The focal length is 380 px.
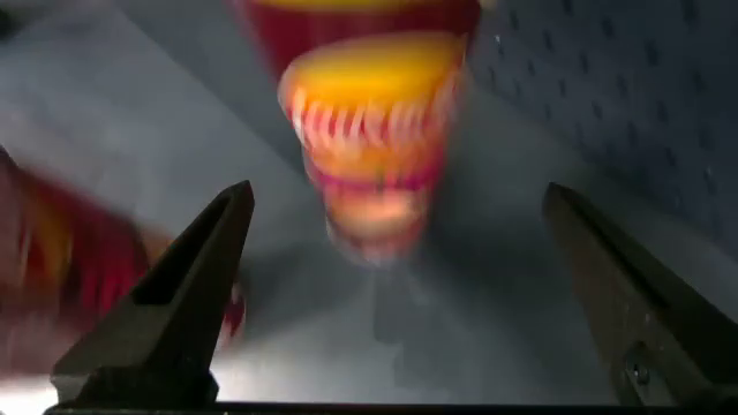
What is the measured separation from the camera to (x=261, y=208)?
0.855 ft

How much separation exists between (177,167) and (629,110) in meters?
0.30

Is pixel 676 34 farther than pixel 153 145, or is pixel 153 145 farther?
pixel 153 145

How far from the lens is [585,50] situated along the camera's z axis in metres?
0.23

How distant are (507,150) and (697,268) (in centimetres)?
14.0

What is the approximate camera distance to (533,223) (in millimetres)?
253

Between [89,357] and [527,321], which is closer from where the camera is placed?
[89,357]

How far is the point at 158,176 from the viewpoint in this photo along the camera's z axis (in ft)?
0.89

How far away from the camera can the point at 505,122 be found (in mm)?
284

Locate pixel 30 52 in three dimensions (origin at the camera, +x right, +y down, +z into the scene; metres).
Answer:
(-0.280, -0.131, 0.316)

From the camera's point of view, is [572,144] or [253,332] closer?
[253,332]

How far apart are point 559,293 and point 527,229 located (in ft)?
0.14

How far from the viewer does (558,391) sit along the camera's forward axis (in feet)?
0.71

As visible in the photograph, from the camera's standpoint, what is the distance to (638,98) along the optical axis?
0.23 m

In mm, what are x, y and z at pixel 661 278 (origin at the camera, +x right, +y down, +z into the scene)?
(65, 15, 84)

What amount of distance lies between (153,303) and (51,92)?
1.053 feet

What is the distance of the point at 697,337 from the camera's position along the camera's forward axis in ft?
0.23

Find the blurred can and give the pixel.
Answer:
[375,137]
